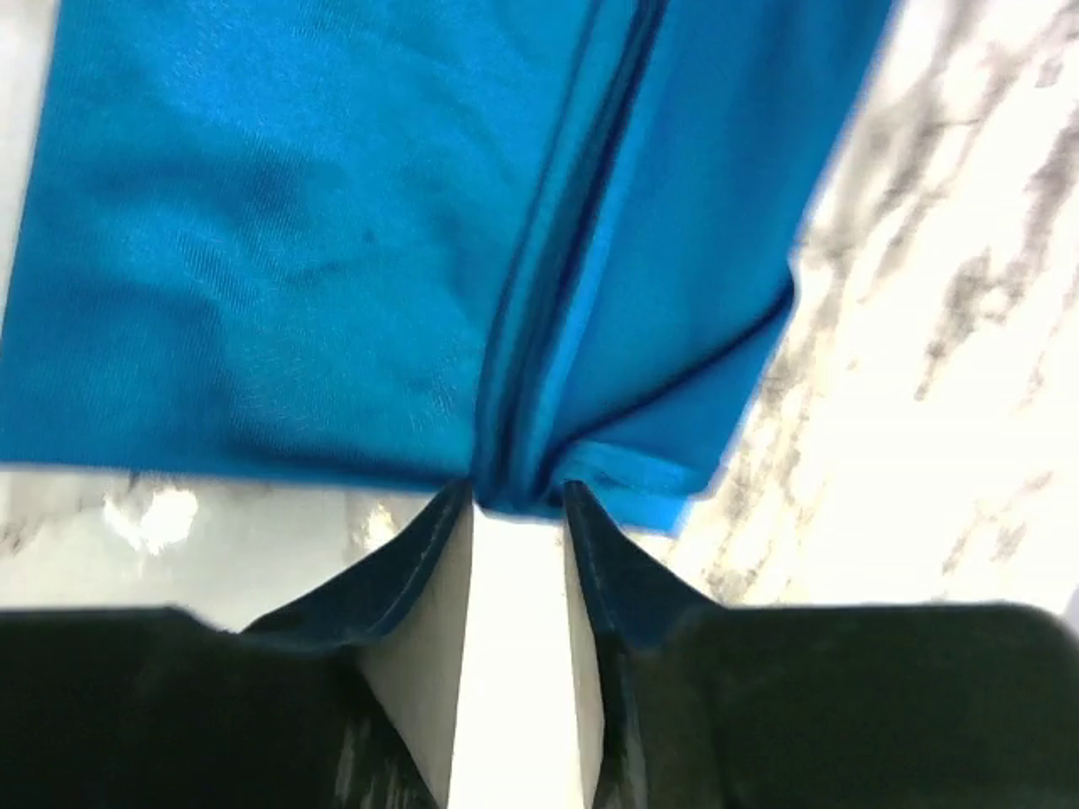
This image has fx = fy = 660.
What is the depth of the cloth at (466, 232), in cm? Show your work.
Actual span: about 15.7 cm
Opposite edges: (28, 187), (786, 266)
Span in the image = sqrt((786 - 28)^2 + (266 - 187)^2) = 762 px
Depth = focal length * actual span / span in the image = 660 * 15.7 / 762 = 13.6 cm
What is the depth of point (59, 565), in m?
0.13
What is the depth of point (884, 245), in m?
0.22
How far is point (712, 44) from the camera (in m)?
0.14
